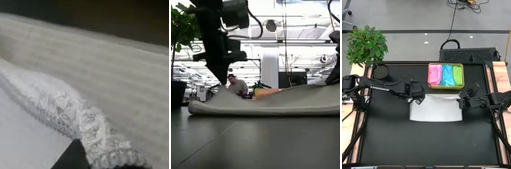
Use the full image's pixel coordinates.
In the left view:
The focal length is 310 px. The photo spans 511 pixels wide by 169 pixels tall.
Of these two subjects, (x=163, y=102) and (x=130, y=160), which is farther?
(x=163, y=102)

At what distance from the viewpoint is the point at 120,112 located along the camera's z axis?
0.19 metres

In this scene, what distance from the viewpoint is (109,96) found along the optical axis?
0.20 metres

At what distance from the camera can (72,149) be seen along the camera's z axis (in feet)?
0.31

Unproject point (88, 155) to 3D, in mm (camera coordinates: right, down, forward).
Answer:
(1, 20, 89)

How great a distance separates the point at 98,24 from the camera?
0.22 m

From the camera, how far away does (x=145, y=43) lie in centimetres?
19.6

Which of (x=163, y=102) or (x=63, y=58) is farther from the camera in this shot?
(x=63, y=58)

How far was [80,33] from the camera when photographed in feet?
0.74

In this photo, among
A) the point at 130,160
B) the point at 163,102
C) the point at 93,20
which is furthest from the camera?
the point at 93,20

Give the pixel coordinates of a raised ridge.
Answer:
(38, 97)

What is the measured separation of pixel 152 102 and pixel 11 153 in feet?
0.35

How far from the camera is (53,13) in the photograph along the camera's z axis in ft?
0.82

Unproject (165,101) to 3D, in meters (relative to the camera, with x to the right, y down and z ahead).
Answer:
(0.044, 0.010, 0.177)

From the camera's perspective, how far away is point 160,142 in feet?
0.56

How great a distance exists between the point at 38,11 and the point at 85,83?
0.09 m

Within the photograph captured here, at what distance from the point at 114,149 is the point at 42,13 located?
7.46 inches

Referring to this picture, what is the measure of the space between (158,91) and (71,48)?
7.5 centimetres
